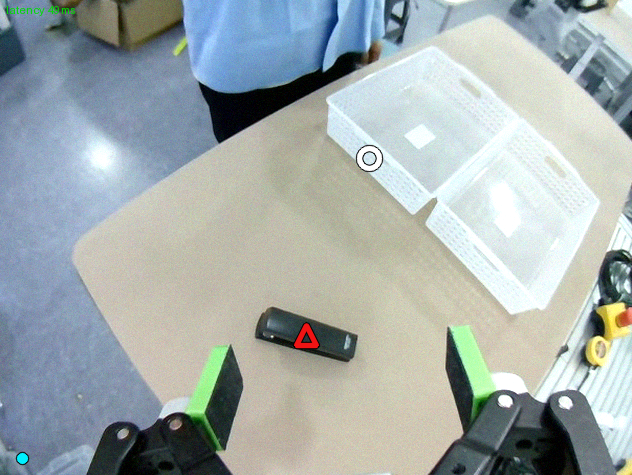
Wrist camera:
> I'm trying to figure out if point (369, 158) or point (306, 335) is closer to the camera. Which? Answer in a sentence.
From the camera's viewpoint, the closer of point (369, 158) and point (306, 335) is point (306, 335).
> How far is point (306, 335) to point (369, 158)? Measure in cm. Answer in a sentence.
A straight line from point (306, 335) to point (369, 158) would be 27.7 centimetres long.
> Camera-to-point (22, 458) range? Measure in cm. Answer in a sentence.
The distance from the camera to point (22, 458) comes out to 93.6 centimetres.
